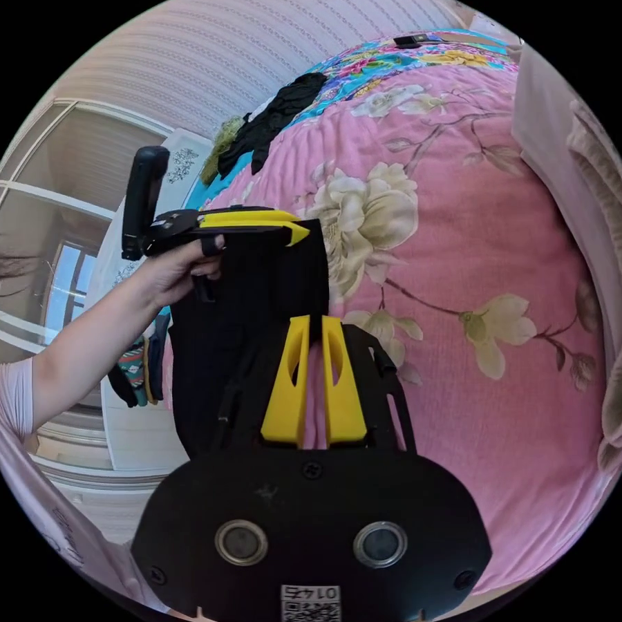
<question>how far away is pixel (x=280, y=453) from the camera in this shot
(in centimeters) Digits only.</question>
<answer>4.7</answer>
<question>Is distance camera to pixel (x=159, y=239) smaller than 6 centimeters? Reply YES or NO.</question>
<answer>NO</answer>
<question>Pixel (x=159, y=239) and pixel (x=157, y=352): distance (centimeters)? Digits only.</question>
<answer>89.5</answer>
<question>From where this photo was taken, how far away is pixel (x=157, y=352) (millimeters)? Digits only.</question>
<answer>762</answer>
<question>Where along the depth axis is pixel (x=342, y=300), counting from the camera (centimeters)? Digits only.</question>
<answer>20.8</answer>
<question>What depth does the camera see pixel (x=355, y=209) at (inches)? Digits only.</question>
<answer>8.8</answer>
